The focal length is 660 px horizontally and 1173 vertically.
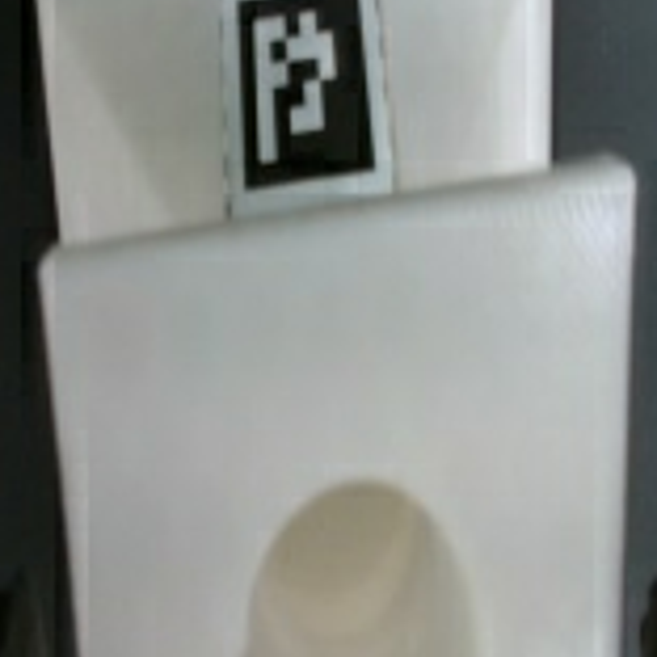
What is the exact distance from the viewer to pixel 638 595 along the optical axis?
0.147 meters

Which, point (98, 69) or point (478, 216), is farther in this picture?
point (98, 69)

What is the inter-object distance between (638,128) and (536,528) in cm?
7.7

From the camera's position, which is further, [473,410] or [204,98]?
[204,98]

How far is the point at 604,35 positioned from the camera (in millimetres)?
127

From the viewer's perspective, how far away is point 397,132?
0.402 ft

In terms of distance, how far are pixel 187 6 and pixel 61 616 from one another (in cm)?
7.4

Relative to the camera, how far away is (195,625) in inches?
2.84

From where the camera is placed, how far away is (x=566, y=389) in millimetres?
71

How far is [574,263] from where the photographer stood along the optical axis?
0.069m

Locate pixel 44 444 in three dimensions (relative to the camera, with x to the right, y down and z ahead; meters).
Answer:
(-0.055, 0.013, 0.128)

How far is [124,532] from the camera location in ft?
0.230

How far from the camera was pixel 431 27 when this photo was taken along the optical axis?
0.121m

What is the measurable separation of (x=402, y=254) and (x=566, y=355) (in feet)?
0.059

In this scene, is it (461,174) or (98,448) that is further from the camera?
(461,174)

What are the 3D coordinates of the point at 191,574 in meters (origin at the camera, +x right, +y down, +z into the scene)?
(-0.015, 0.015, 0.071)

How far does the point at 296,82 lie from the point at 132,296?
0.051m

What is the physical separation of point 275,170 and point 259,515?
4.7 centimetres

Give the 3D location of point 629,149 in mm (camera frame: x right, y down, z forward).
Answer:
(58, -20, 131)

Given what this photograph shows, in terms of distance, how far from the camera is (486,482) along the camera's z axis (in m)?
0.072
